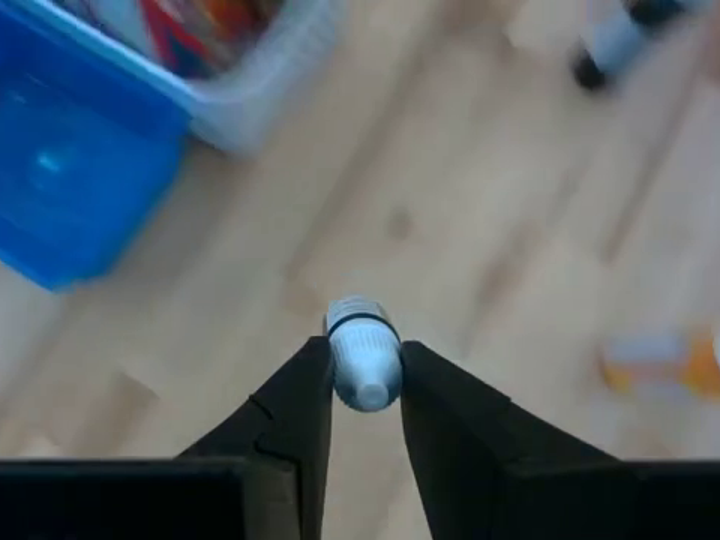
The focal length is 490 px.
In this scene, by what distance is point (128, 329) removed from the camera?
271 millimetres

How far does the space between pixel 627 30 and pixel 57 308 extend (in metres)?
0.366

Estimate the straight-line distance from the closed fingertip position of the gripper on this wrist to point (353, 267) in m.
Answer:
0.186

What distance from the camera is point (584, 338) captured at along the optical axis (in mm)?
301

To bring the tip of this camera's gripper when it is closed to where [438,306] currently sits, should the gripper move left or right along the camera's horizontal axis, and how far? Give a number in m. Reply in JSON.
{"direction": "right", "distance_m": 0.045}

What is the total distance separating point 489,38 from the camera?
0.339 metres

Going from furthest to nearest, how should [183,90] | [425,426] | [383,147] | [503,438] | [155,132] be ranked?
1. [383,147]
2. [155,132]
3. [183,90]
4. [425,426]
5. [503,438]

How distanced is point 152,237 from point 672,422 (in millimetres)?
326

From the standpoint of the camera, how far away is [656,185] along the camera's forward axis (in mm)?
328

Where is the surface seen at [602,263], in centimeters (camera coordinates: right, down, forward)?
(14.9, -0.4, 31.3)

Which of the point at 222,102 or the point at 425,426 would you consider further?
the point at 222,102

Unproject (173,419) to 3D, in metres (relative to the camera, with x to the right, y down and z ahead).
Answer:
(-0.105, 0.084, 0.264)

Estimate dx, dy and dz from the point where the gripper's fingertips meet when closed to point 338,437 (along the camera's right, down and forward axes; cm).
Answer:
(-1.4, 7.4, 16.2)

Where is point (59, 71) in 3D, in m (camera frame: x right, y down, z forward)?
(-0.175, -0.115, 0.267)

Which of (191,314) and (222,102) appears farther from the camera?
(191,314)

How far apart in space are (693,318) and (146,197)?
33.3 centimetres

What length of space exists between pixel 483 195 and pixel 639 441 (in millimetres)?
170

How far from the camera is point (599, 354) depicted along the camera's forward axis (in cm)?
29.9

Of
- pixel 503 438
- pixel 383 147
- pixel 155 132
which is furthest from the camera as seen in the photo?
pixel 383 147

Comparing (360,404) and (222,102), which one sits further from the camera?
(222,102)

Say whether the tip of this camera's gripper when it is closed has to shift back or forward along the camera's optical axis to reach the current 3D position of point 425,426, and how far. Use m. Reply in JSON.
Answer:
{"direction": "back", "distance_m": 0.025}

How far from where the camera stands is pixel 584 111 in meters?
0.334

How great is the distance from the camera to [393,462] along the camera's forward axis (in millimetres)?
273

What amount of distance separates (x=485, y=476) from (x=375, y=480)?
22.6cm

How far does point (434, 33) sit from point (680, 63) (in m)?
0.171

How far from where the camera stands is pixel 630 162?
1.082 ft

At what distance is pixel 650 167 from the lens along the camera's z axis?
331 millimetres
